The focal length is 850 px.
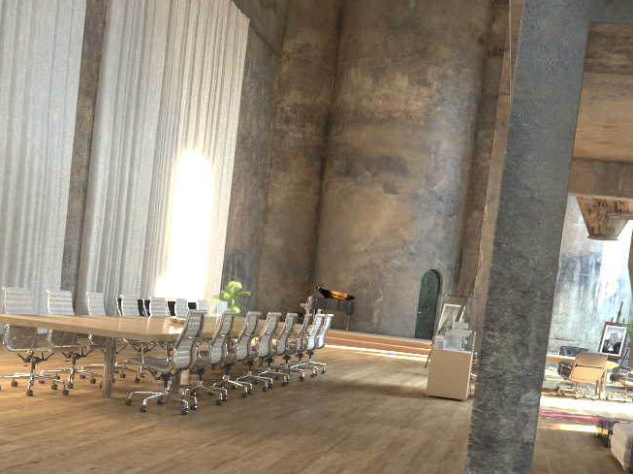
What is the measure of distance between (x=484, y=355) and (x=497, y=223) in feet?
2.92

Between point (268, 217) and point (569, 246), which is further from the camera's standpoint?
point (268, 217)

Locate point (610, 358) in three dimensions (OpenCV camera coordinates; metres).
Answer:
(7.61, 3.09, 21.47)

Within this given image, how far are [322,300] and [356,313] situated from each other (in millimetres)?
1822

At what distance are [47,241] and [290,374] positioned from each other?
5126 mm

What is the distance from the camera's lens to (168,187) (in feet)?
66.7

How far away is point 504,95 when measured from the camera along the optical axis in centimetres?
2040

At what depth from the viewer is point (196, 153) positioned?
21.7 m

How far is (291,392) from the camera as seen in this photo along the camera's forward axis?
11107mm

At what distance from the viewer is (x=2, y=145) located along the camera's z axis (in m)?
14.1

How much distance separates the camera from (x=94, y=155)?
56.1 ft

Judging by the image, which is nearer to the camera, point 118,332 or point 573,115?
point 573,115

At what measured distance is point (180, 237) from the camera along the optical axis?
21.3 meters

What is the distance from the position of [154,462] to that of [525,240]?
2.97 m

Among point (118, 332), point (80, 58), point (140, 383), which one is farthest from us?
point (80, 58)

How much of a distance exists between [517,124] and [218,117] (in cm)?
1796

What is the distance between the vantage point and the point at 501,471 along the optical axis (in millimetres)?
5552

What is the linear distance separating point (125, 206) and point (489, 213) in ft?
27.1

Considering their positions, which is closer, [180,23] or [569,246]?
[180,23]

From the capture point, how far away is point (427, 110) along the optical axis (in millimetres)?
27543

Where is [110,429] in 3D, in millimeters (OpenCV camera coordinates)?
(-1698, 1581, 6968)

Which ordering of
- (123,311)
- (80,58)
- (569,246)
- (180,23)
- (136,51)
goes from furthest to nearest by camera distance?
1. (569,246)
2. (180,23)
3. (136,51)
4. (80,58)
5. (123,311)

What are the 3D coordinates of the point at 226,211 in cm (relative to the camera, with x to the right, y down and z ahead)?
(-249, -66, 2429)
